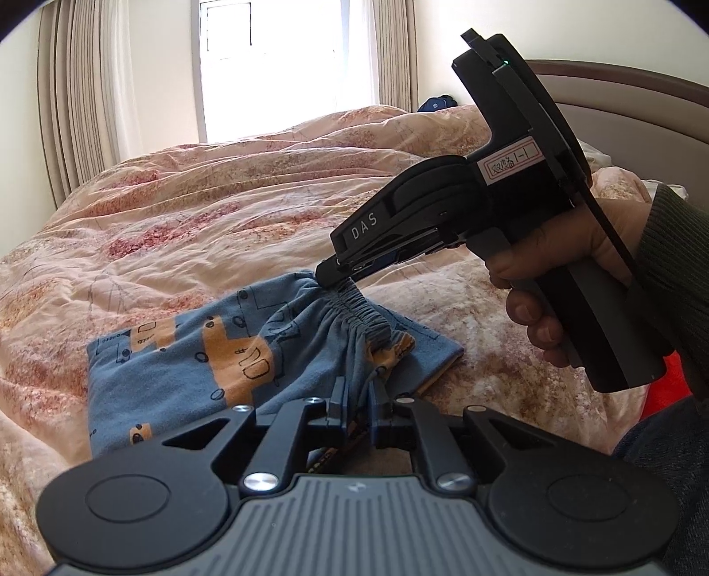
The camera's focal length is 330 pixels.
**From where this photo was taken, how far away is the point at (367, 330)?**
18.9 cm

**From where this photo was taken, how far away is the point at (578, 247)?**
12.3 cm

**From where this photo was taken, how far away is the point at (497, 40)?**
10.4 cm

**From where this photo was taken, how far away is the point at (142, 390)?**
16.3 cm

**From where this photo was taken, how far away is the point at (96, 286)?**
31.2 cm

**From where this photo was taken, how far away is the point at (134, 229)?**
49.6 cm

